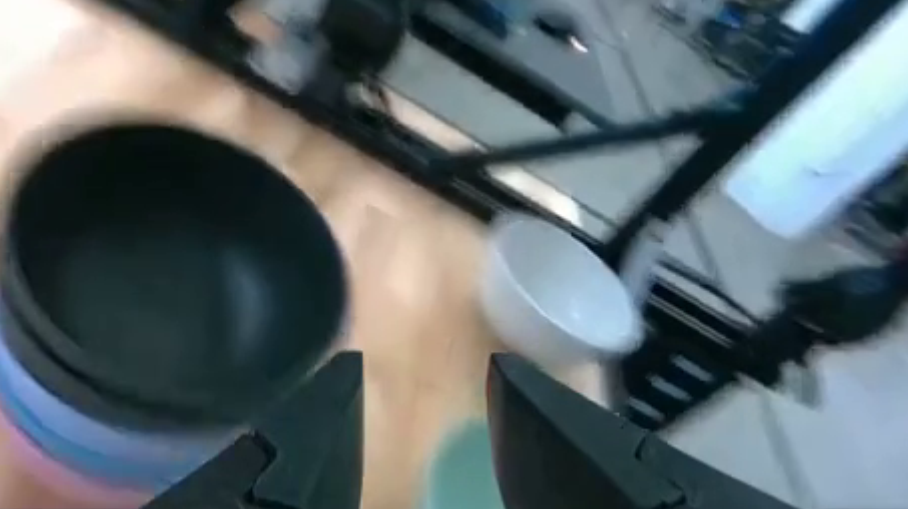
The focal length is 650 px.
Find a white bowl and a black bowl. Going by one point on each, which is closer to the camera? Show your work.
White bowl: pixel (584, 301), depth ≈ 59.4 cm
Black bowl: pixel (173, 263), depth ≈ 32.2 cm
Compare the depths: 32.2 < 59.4
Closer: black bowl
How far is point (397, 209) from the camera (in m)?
0.67
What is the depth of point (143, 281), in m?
0.31
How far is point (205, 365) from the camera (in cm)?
29.5
